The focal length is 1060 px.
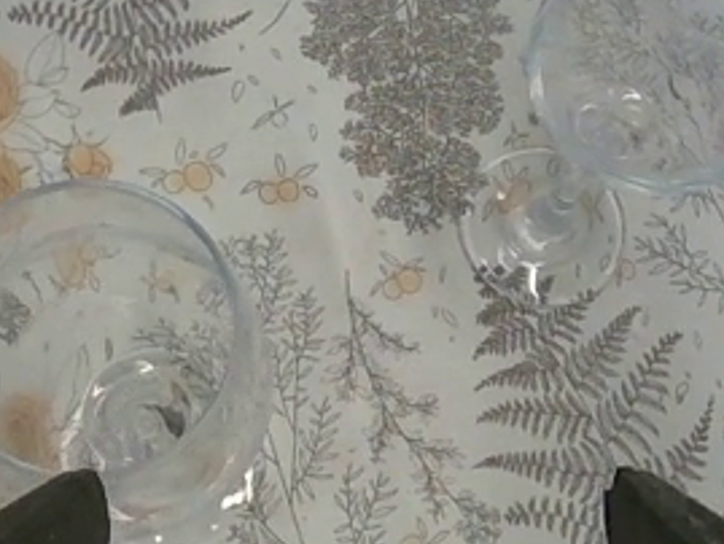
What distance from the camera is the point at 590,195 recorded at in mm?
440

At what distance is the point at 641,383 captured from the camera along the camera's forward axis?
42.2 centimetres

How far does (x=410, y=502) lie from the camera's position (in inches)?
15.68

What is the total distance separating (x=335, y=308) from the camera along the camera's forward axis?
419 millimetres

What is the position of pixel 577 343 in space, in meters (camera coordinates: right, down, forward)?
(0.087, 0.029, 0.424)

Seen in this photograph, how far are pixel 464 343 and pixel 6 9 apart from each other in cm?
23.3

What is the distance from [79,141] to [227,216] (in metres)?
0.067

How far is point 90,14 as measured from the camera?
0.449 metres

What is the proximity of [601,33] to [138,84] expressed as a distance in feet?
0.756

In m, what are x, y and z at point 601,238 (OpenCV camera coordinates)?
(0.098, -0.013, 0.436)

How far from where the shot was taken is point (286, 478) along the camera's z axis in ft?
1.302

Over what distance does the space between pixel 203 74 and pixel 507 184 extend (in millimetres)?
134

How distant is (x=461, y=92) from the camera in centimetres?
45.4

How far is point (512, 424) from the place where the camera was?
1.350 ft

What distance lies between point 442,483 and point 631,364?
0.091 meters

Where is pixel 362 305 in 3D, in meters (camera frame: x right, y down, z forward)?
(0.000, 0.014, 0.421)

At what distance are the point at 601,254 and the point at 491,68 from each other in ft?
0.306

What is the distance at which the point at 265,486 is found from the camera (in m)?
0.395
